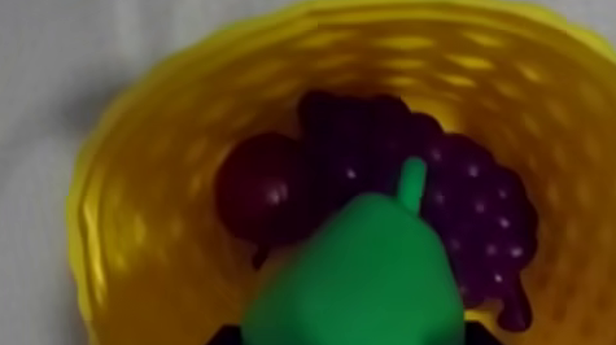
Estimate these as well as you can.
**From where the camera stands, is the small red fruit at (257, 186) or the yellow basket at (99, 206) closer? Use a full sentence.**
Of the small red fruit at (257, 186) and the yellow basket at (99, 206), the one in front from the camera's view is the yellow basket.

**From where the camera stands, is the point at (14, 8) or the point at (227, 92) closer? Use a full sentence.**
Of the point at (14, 8) and the point at (227, 92), the one in front from the camera's view is the point at (227, 92).

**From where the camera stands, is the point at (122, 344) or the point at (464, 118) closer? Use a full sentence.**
Of the point at (122, 344) and the point at (464, 118), the one in front from the camera's view is the point at (122, 344).

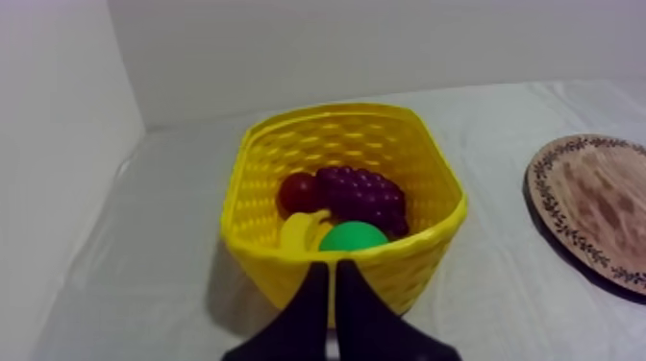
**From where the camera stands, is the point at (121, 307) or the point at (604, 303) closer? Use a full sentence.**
Of the point at (121, 307) and the point at (604, 303), the one in front from the camera's view is the point at (604, 303).

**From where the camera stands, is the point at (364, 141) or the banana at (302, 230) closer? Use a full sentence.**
Of the point at (364, 141) and the banana at (302, 230), the one in front from the camera's view is the banana at (302, 230).

